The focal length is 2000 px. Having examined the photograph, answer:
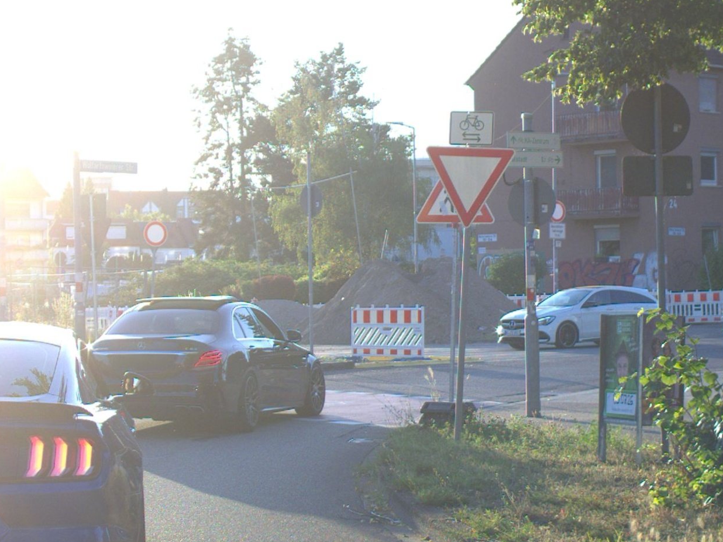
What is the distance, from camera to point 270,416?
70.5ft

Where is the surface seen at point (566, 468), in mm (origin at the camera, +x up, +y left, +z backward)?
(-1591, -1669, -16316)

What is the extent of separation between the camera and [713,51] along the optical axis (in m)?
15.9

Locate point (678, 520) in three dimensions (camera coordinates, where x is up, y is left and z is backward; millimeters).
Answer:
(-1508, -1923, -12193)

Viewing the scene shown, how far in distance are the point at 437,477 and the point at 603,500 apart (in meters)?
1.96

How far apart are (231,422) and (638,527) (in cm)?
920

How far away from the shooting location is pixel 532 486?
14.6 metres

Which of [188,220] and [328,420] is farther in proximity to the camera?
[188,220]

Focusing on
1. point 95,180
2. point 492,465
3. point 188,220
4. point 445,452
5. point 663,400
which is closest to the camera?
point 663,400

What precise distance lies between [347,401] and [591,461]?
33.9 feet

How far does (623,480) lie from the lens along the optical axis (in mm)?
14963

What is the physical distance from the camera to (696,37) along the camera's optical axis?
15583 millimetres

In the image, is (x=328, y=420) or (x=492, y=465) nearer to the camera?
(x=492, y=465)

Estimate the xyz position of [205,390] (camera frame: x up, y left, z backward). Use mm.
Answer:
(-1189, 1566, -20120)

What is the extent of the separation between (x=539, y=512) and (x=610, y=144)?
64.0 meters

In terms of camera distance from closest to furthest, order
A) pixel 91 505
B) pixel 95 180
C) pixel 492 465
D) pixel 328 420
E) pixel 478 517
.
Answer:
pixel 91 505
pixel 478 517
pixel 492 465
pixel 328 420
pixel 95 180

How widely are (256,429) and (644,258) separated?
54768 millimetres

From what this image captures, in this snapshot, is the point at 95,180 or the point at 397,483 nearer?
the point at 397,483

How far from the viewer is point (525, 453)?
1754cm

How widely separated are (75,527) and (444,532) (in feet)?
15.1

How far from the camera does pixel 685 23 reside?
1557cm

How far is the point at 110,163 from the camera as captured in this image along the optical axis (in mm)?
30566

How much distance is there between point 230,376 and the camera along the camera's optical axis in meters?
20.5
